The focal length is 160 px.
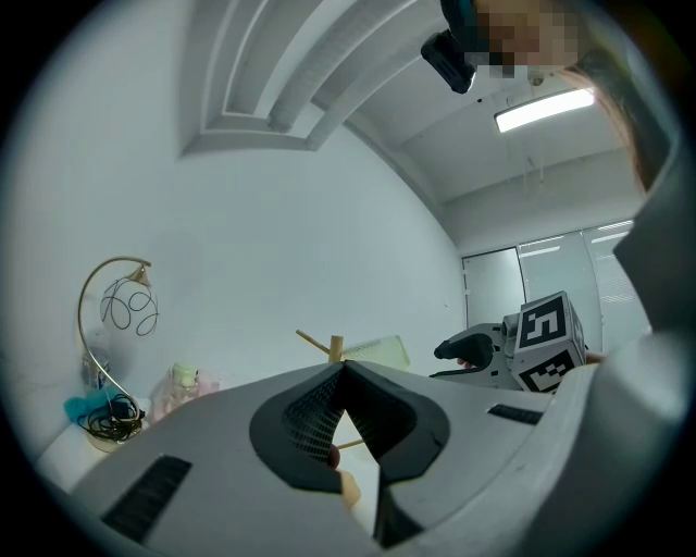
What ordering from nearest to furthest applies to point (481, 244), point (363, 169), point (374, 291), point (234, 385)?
point (234, 385) < point (374, 291) < point (363, 169) < point (481, 244)

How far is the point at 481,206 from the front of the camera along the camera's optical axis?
234.9cm

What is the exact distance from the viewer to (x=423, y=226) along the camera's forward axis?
1.590 meters

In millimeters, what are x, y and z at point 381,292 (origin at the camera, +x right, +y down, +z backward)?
(194, 86, -954)

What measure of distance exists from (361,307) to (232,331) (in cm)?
58.5

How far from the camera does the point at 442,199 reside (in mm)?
2799

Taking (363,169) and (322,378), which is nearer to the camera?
(322,378)

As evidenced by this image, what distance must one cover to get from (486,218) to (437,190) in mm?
1006

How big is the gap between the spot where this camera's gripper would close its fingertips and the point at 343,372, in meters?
0.019

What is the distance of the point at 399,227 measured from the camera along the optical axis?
1234mm

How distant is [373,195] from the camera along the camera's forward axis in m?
1.072

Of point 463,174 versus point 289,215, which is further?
point 463,174

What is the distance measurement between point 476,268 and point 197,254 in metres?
3.273

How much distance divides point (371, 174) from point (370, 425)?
4.434ft

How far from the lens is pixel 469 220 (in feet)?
8.188

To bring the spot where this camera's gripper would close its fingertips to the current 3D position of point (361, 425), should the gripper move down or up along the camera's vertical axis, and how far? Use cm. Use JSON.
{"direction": "down", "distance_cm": 3.8}

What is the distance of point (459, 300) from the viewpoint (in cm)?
213.6

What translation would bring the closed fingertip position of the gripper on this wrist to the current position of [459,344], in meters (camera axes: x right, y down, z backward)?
(0.170, 0.054, -0.114)

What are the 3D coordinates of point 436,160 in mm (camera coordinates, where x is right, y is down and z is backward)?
(1360, -1809, -2036)

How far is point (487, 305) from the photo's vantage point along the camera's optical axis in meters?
2.122

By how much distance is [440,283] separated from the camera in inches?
65.68

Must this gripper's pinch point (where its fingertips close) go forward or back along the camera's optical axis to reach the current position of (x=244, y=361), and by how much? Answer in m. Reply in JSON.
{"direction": "forward", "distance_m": 0.346}

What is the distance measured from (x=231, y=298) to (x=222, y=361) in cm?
20.7

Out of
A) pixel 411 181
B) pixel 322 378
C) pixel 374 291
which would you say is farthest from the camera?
pixel 411 181

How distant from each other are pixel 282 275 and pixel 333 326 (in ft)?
1.017

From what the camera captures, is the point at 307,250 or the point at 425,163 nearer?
the point at 307,250

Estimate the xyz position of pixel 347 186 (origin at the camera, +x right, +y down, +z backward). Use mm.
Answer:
(-5, -545, -909)
